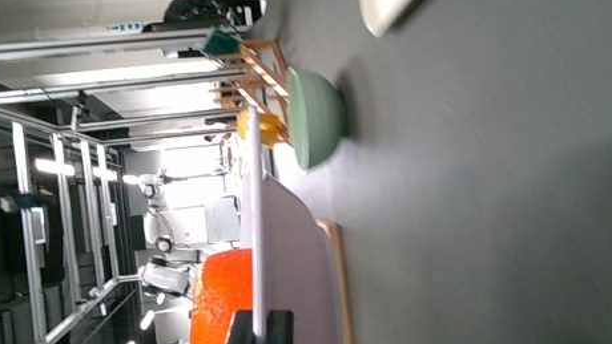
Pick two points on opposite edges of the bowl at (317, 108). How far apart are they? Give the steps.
Actual span ≈ 10.8 cm
Edges: (316, 74), (319, 163)
Span in the image = √((319 - 316)² + (163 - 74)²) = 89 px
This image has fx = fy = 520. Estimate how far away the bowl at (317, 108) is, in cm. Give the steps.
Distance = focal length · actual span / span in the image = 520 · 10.8 / 89 = 63.1 cm
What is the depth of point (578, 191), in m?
0.23
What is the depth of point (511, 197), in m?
0.28
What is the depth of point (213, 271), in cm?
21.2
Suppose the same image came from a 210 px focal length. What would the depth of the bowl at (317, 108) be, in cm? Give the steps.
Distance = focal length · actual span / span in the image = 210 · 10.8 / 89 = 25.5 cm
